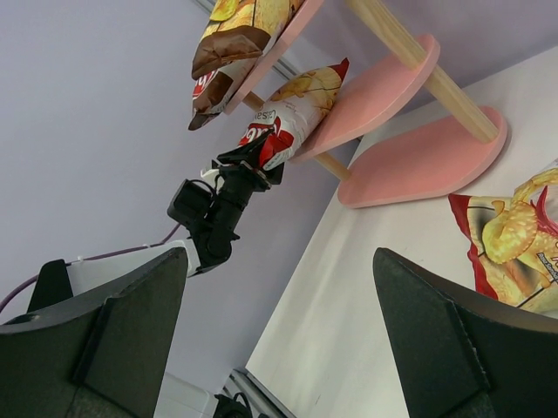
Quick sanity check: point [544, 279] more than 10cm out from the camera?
yes
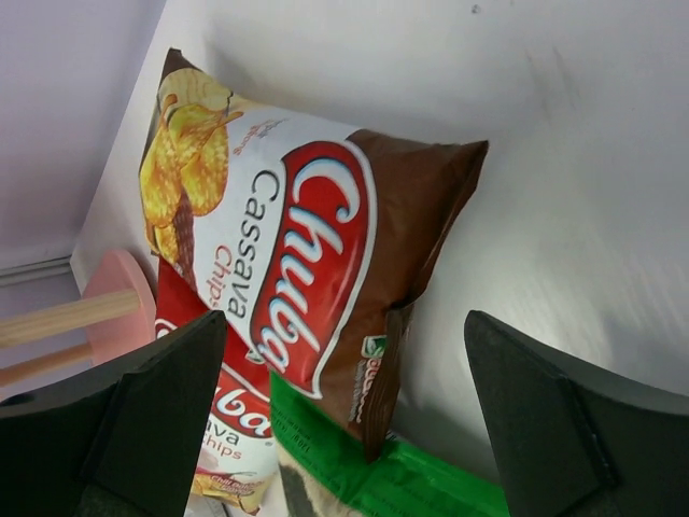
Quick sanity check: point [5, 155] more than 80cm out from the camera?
no
